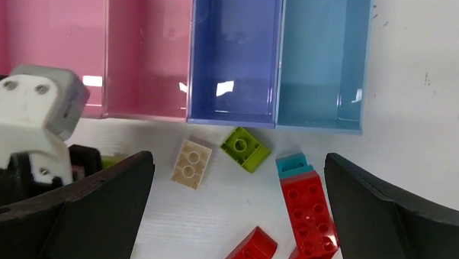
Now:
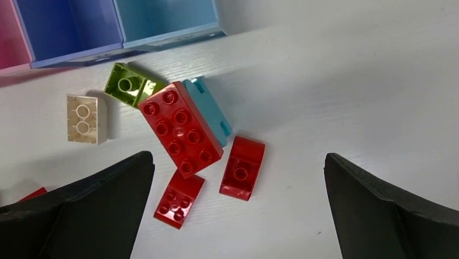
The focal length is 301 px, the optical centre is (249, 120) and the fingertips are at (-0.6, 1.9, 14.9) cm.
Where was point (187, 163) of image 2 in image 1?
[310, 248]
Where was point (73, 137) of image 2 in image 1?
[177, 177]
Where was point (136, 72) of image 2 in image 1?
[253, 137]
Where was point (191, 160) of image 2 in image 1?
[313, 246]
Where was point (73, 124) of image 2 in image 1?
[181, 166]
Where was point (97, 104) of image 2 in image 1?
[209, 155]
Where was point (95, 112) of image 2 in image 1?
[205, 162]
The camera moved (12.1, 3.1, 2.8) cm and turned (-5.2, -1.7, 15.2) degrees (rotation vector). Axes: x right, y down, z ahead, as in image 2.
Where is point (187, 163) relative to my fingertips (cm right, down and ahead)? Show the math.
In image 1: (310, 248)
Lens distortion: small
With the camera's turn undone = (310, 248) rotated by (5.2, 1.7, -15.2) degrees = (344, 197)
Disparity in x = 344 - 187 = 157 px
Pixels from centre = 344 - 249 = 95 px
Depth = (focal length * move right - pixels from centre * move ahead) / disparity = (301 * 12.1 - 95 * 2.8) / 157 = (3642.1 - 266) / 157 = 3376.1 / 157 = 21.5 cm
Right of the camera = (x - centre x) * depth / focal length = (187 - 249) * 21.5 / 301 = -4.4 cm
Down from the camera = (y - centre y) * depth / focal length = (163 - 120) * 21.5 / 301 = 3.1 cm
From the fingertips = (right, down, depth) - fingertips = (-4.4, 3.1, 21.5) - (-0.6, 1.9, 14.9) = (-3.8, 1.2, 6.6) cm
If I closed now, would that point be between the fingertips? no
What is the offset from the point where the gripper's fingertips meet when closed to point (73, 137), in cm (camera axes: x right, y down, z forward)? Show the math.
In image 1: (177, 177)
Lens distortion: small
With the camera's turn undone = (177, 177) rotated by (5.2, 1.7, -15.2) degrees = (201, 164)
Disparity in x = 201 - 73 = 128 px
Pixels from centre = 201 - 249 = -48 px
Depth = (focal length * move right - pixels from centre * move ahead) / disparity = (301 * 12.1 - (-48) * 2.8) / 128 = (3642.1 - (-134.4)) / 128 = 3776.5 / 128 = 29.5 cm
Right of the camera: about -17.5 cm
Down from the camera: about 1.6 cm
From the fingertips = (right, down, depth) - fingertips = (-17.5, 1.6, 29.5) - (-0.6, 1.9, 14.9) = (-16.9, -0.3, 14.6) cm
If I closed now, would that point be between the fingertips? no
